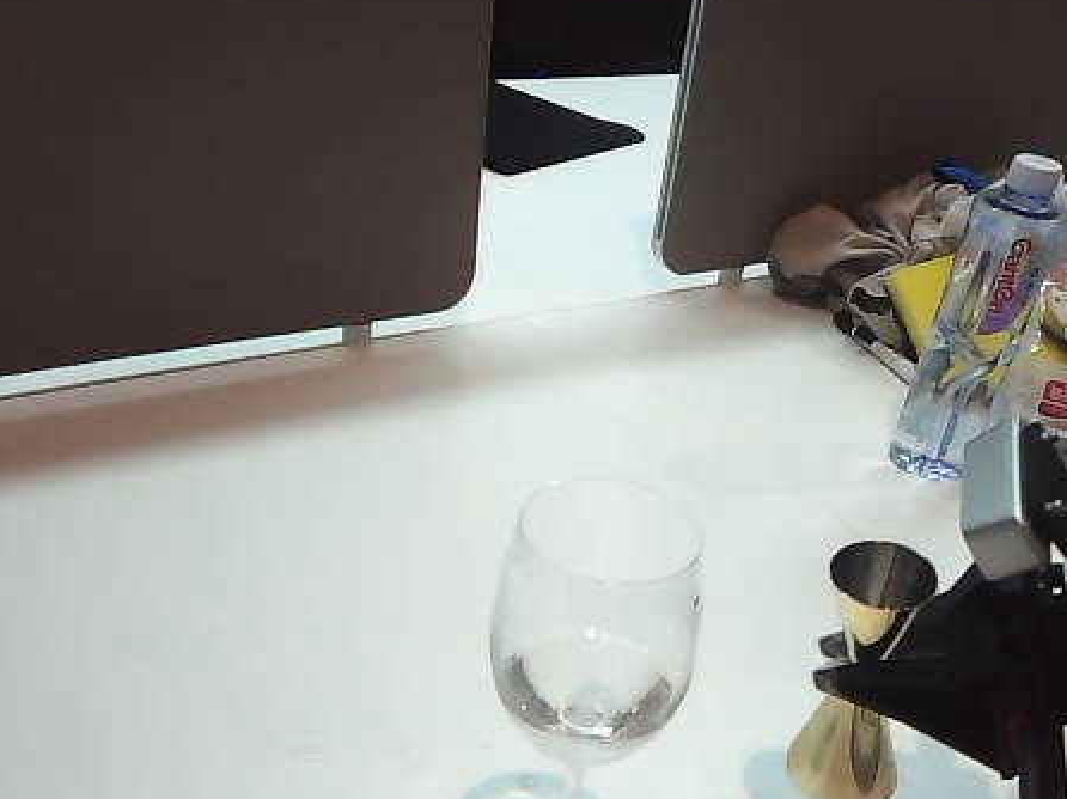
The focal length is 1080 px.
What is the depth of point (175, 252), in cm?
76.1
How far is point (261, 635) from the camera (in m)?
0.61
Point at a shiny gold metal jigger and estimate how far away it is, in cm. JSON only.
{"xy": [840, 759], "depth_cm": 50.5}
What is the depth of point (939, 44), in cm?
102.4
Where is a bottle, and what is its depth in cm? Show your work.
Position in the image: (1010, 245)
Endpoints: (930, 476), (1039, 157)
Size in the image = √((1039 - 930)² + (476 - 157)²) = 337 px
Actual size ≈ 23.8 cm
Distance from the camera = focal length × actual size / size in the image = 1080 × 23.8 / 337 = 76.3 cm
